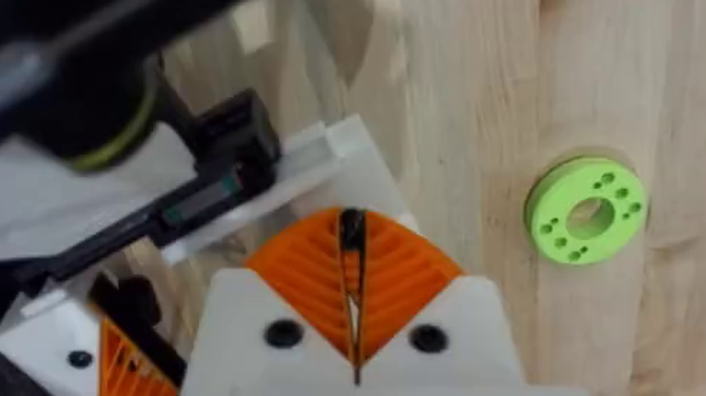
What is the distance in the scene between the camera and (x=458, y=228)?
1.377 feet

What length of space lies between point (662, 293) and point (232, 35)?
0.423 m

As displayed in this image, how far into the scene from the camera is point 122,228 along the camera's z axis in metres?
0.197

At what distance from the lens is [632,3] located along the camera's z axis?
1.159ft

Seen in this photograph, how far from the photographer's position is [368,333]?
11.8 cm

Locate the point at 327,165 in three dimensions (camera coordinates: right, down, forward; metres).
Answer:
(-0.010, -0.013, 0.200)

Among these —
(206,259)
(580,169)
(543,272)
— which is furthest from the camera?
(543,272)

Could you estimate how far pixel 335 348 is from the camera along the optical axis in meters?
0.116

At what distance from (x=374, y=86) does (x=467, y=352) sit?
276mm

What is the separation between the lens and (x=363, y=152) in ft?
0.631

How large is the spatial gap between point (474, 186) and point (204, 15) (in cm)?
35.4

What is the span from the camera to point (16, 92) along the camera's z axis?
0.217 feet

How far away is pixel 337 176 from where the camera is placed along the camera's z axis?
19.5 centimetres

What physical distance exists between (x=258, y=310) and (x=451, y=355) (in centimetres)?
4.3

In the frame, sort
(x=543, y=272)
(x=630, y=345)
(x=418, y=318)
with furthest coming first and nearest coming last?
1. (x=630, y=345)
2. (x=543, y=272)
3. (x=418, y=318)

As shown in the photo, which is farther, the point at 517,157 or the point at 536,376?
the point at 536,376

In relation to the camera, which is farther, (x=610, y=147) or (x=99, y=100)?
(x=610, y=147)

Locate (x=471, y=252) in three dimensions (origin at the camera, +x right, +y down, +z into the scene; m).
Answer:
(0.097, 0.045, 0.432)

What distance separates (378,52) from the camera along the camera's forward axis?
0.352 m

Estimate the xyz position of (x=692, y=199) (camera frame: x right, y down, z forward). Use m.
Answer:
(0.274, 0.001, 0.428)

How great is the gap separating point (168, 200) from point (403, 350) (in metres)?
0.120

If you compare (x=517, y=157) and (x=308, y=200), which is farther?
(x=517, y=157)

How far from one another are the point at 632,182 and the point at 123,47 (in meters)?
0.400
